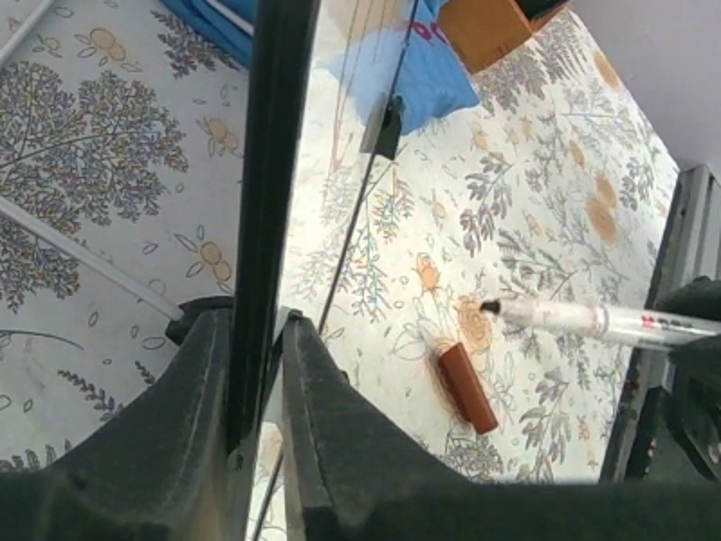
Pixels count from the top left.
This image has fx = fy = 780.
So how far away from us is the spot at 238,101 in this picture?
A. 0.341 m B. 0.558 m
A
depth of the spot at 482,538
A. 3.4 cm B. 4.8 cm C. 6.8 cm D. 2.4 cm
A
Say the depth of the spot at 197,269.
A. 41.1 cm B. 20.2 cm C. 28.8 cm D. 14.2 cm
C
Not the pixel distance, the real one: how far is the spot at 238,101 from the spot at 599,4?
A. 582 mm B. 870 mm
A
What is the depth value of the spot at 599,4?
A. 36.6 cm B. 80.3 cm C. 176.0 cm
B
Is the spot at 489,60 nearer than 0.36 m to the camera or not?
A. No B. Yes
A
